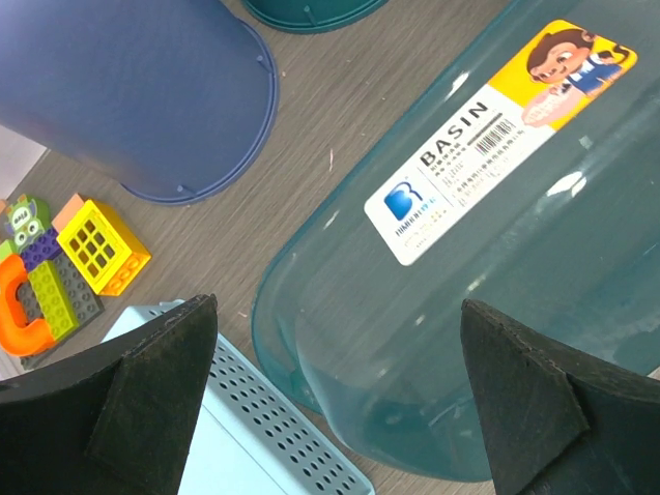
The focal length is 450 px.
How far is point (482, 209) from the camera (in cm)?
19.2
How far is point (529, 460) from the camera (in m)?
0.094
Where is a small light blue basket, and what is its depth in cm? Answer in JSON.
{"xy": [263, 455], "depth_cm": 35.3}
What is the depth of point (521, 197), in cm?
18.5
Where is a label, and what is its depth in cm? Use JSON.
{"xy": [572, 62], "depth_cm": 18.7}
